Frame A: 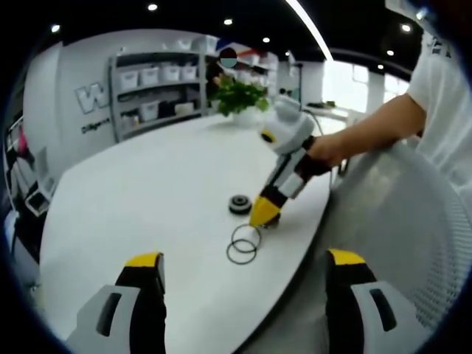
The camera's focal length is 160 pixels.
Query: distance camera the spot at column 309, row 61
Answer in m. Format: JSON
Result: {"estimate_m": 3.74}
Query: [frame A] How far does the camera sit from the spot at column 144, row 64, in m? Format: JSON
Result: {"estimate_m": 1.66}
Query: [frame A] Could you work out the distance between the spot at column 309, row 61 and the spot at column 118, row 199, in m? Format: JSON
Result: {"estimate_m": 5.90}
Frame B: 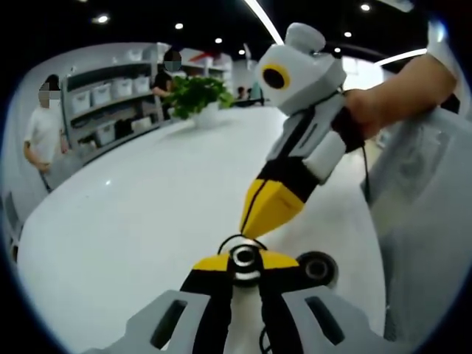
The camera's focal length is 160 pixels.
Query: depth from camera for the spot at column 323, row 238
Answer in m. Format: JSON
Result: {"estimate_m": 0.15}
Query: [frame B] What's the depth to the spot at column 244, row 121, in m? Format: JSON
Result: {"estimate_m": 0.82}
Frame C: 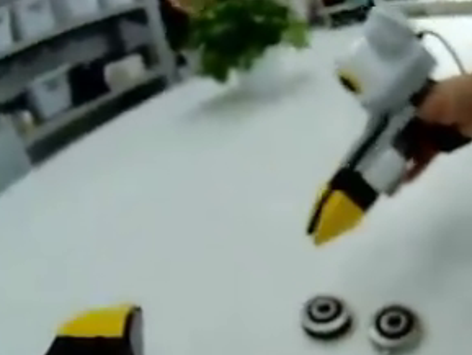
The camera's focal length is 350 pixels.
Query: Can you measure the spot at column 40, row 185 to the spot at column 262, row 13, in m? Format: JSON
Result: {"estimate_m": 0.75}
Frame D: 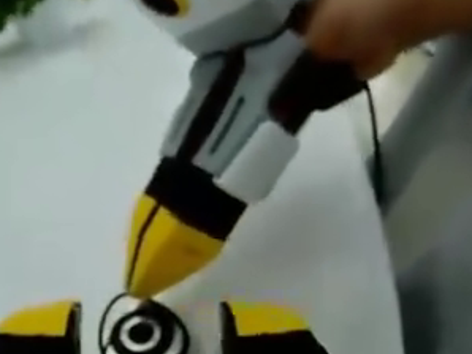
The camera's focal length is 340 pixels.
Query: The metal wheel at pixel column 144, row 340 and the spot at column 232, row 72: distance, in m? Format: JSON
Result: {"estimate_m": 0.14}
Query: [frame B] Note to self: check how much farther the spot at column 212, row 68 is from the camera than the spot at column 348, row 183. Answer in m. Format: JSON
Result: {"estimate_m": 2.74}
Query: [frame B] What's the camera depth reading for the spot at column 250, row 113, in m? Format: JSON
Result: {"estimate_m": 1.17}
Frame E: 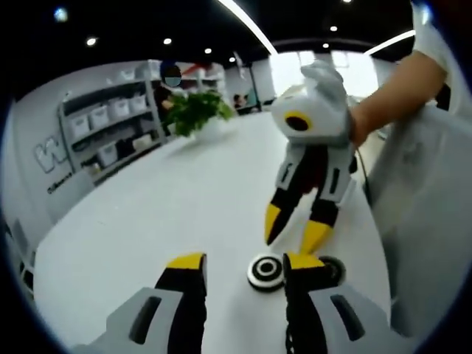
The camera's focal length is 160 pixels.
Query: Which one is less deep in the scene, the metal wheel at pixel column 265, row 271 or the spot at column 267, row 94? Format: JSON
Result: {"estimate": "metal wheel at pixel column 265, row 271"}
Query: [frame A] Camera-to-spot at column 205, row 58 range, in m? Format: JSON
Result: {"estimate_m": 2.05}
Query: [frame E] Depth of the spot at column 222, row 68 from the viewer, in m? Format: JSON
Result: {"estimate_m": 3.97}
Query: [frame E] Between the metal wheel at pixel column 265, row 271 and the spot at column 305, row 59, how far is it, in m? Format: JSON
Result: {"estimate_m": 5.57}
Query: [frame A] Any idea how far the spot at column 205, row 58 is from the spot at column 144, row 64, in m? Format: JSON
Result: {"estimate_m": 1.05}
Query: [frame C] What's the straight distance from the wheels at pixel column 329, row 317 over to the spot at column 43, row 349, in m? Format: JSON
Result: {"estimate_m": 0.34}
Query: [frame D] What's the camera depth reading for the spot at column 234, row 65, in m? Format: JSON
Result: {"estimate_m": 0.16}
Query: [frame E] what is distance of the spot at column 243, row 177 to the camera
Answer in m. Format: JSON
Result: {"estimate_m": 0.37}
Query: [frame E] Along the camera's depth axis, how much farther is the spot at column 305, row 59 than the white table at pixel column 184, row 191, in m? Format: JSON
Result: {"estimate_m": 3.19}
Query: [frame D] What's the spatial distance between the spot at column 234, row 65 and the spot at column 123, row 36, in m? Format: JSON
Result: {"estimate_m": 0.58}
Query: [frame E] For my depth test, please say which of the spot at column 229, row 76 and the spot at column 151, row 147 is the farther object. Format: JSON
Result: {"estimate": "spot at column 229, row 76"}
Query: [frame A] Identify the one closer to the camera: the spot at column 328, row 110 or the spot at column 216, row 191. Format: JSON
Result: {"estimate": "spot at column 216, row 191"}
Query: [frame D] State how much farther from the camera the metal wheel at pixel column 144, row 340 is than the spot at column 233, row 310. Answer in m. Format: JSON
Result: {"estimate_m": 0.04}
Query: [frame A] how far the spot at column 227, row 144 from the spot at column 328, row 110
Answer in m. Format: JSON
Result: {"estimate_m": 3.19}
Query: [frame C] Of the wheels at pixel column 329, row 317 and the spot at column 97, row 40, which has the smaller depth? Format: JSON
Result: {"estimate": "wheels at pixel column 329, row 317"}
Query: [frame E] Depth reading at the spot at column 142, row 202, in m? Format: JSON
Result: {"estimate_m": 0.36}
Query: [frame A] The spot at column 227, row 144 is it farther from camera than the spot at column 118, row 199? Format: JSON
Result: {"estimate": true}
